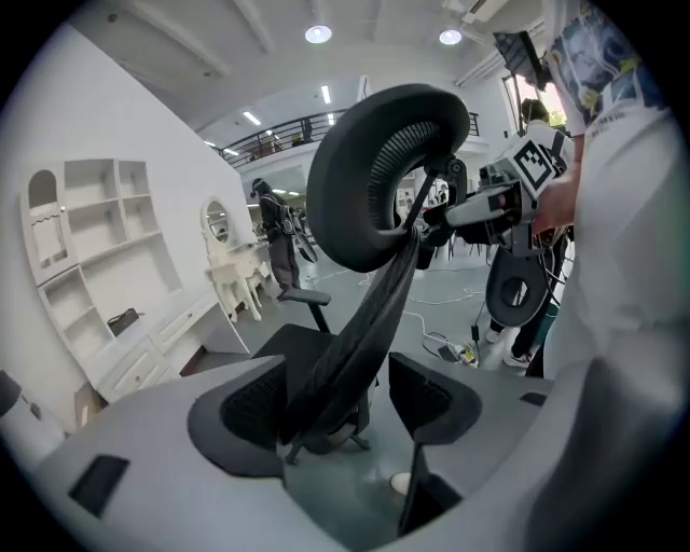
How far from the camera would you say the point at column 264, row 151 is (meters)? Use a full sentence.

The point at column 264, row 151 appears at a camera distance of 3.87 m.

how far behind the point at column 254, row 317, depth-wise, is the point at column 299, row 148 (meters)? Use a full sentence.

Compared with the point at column 254, row 317, the point at column 299, row 148 is farther from the lens by 1.75 m.

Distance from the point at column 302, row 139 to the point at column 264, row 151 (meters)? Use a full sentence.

A string stretched from the point at column 264, row 151 to the point at column 302, row 139 would measure 1.19 m.

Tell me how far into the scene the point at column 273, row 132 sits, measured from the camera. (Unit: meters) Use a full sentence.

The point at column 273, row 132 lies at roughly 3.63 m from the camera.

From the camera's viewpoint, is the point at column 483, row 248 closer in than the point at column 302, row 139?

yes

